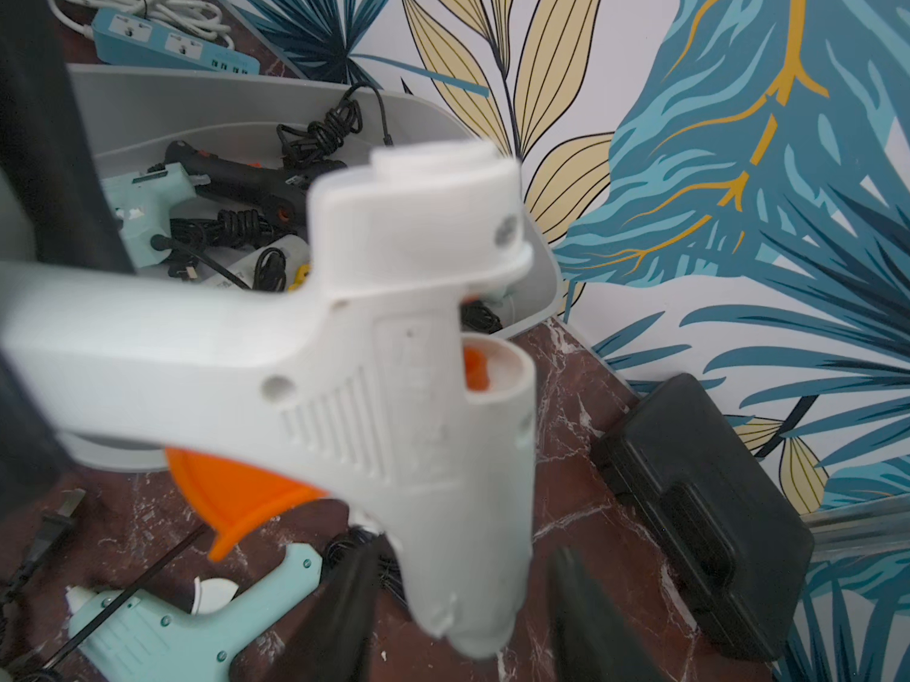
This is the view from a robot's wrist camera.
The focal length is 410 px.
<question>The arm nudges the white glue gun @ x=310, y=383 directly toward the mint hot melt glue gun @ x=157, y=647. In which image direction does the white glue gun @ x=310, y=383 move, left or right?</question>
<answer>left</answer>
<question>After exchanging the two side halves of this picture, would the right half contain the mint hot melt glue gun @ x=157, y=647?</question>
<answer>yes</answer>
